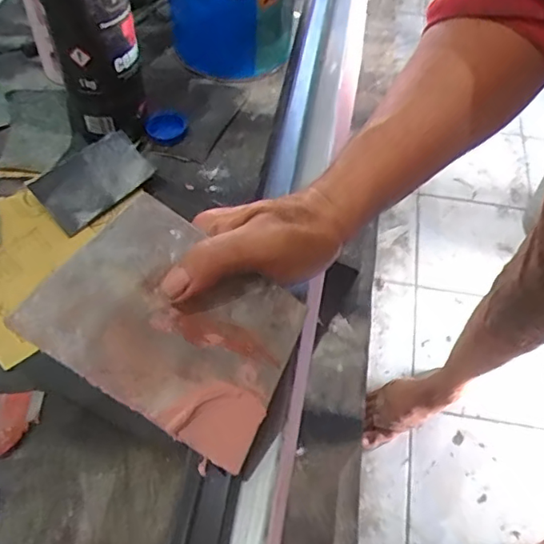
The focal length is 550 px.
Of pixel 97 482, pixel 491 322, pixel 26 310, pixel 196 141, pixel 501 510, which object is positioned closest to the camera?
pixel 26 310

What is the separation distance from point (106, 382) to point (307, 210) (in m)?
0.14

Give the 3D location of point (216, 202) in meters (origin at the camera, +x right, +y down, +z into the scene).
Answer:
(-0.061, -0.077, 0.602)

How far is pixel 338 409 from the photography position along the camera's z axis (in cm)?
46.0

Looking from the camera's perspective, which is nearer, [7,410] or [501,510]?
[7,410]

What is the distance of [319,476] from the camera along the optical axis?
426 mm

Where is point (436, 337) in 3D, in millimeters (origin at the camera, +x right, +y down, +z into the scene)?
(365, 145, 1199)

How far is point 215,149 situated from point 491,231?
1.02 m

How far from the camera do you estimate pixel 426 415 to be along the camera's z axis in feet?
3.45

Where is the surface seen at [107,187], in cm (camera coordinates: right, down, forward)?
(-17.3, -8.9, 57.9)

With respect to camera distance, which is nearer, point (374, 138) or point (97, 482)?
point (374, 138)

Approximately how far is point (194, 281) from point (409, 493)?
0.87 meters

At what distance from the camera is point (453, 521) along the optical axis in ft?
3.22

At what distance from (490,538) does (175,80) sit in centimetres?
93.1

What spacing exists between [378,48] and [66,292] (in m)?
0.63

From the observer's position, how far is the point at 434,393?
100.7 centimetres

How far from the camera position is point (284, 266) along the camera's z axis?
296 mm

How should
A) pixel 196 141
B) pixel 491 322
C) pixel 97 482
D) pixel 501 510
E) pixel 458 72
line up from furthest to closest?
pixel 501 510, pixel 491 322, pixel 196 141, pixel 97 482, pixel 458 72

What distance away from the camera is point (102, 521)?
0.41 m

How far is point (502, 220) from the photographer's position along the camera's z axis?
56.72 inches

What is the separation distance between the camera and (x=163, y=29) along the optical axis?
80.2 cm

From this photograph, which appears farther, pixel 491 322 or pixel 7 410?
pixel 491 322

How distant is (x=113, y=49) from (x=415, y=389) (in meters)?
0.82
